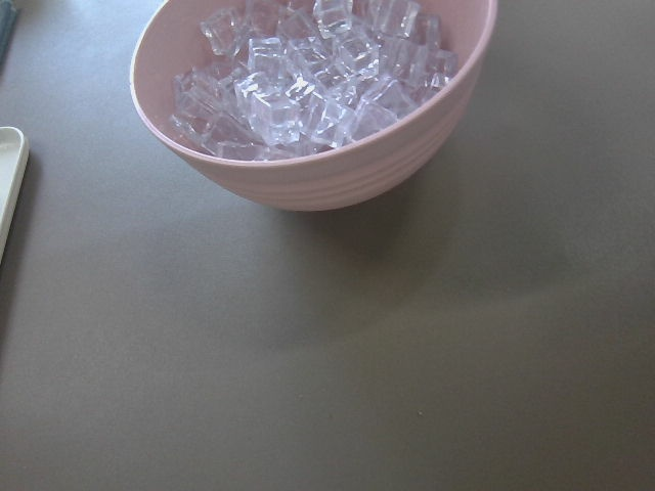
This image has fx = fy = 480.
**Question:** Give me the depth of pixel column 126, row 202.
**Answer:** Around 33.3 cm

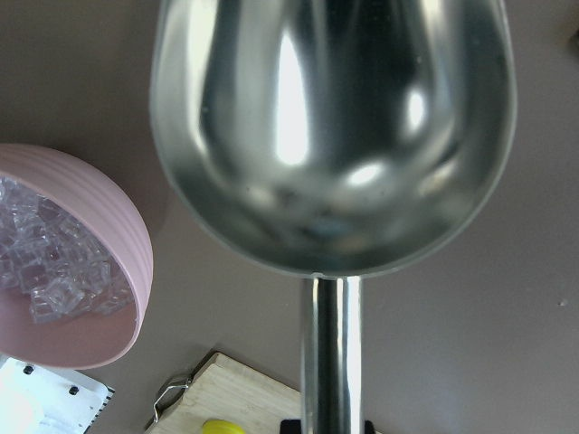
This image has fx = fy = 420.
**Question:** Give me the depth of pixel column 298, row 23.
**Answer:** Around 10.3 cm

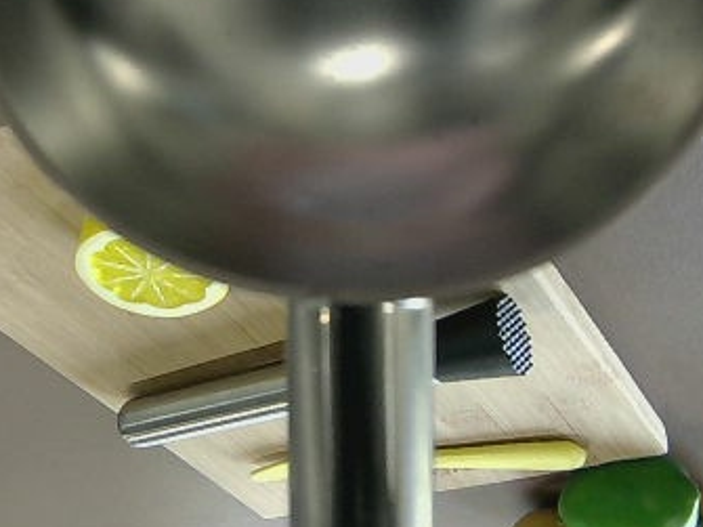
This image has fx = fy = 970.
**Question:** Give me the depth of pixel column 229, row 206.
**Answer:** Around 10.1 cm

